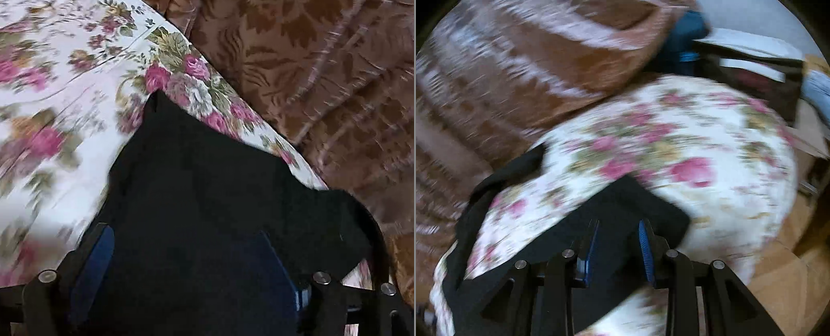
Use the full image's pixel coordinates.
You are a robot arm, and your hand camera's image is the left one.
What's the distance to the brown curtain at 327,22 from the camera position? No need to be exact. Tell me briefly.
=> 27 cm, roughly.
What's the distance to point 132,185 from the camera position? No need to be exact. Tell me briefly.
=> 23 cm, roughly.
What's the distance to point 304,81 from the camera position? No need to be exact. Tell me briefly.
=> 37 cm, roughly.
What's the distance to point 323,68 from the camera position? No need to be exact. Tell me briefly.
=> 34 cm, roughly.
What's the distance to point 80,281 from the camera position? No need to be exact. Tell me briefly.
=> 7 cm, roughly.
What's the distance to point 231,238 from the camera position? No need to be exact. Tell me briefly.
=> 27 cm, roughly.
Tell me how far into the scene point 13,109 sits, measured from the camera. No need to be exact. Tell me briefly.
=> 18 cm, roughly.
How much distance separates the camera from point 10,229? No need to be exact. Tell me briefly.
=> Roughly 15 cm.
